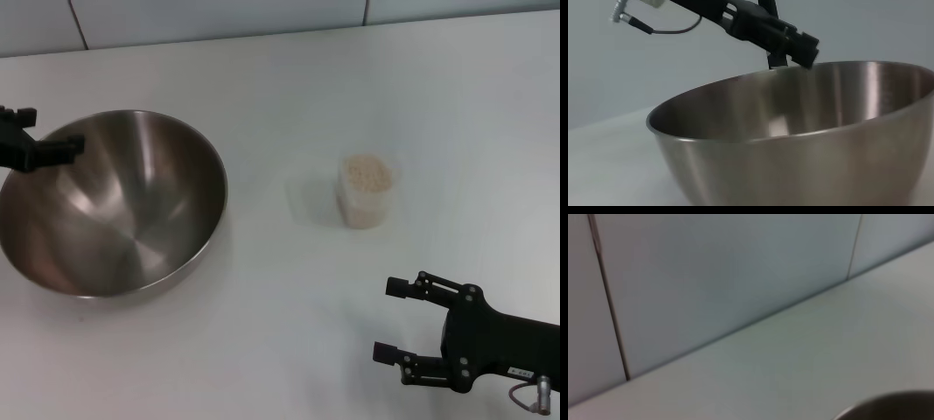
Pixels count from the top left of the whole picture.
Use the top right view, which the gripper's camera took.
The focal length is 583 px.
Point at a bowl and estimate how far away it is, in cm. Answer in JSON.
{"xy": [802, 159], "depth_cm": 37.4}
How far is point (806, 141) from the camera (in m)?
0.370
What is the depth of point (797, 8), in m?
0.913
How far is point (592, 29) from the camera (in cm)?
87.9
